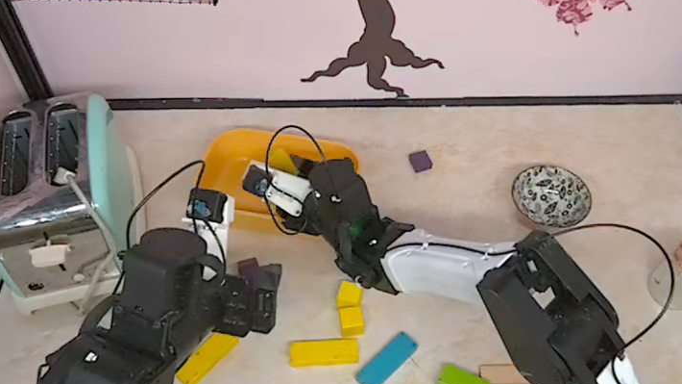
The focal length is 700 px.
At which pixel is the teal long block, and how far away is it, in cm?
(373, 376), 91.4 cm
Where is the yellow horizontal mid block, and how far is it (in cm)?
(302, 352), 93.2 cm
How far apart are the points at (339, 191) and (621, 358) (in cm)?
34.5
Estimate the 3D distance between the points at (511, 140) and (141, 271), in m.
0.780
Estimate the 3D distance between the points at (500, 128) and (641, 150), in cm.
23.5
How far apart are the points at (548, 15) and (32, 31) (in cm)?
85.5
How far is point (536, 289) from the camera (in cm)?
68.7
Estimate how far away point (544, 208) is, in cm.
108.1
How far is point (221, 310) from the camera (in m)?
0.682
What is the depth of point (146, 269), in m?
0.563
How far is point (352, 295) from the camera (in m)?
0.972
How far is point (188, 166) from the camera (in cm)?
57.9
